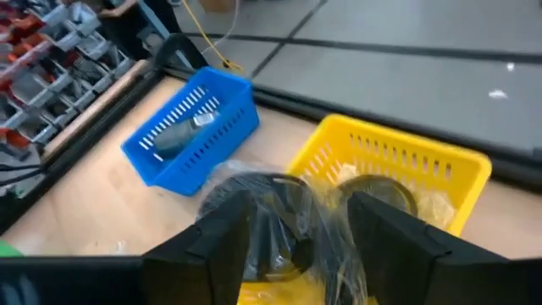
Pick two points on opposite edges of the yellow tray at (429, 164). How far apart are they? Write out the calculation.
Real size ≈ 11.1 cm
Edge pixels: (311, 136), (477, 198)
Apparent size = √((477 − 311)² + (198 − 136)²) = 177 px
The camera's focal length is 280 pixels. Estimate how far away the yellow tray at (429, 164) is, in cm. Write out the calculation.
Depth = focal length × real size ÷ apparent size = 280 × 11.1 ÷ 177 = 17.6 cm
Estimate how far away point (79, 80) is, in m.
1.803
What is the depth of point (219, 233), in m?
0.069
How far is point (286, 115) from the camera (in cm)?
33.2
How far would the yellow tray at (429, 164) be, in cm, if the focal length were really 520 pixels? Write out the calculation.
Depth = focal length × real size ÷ apparent size = 520 × 11.1 ÷ 177 = 32.6 cm
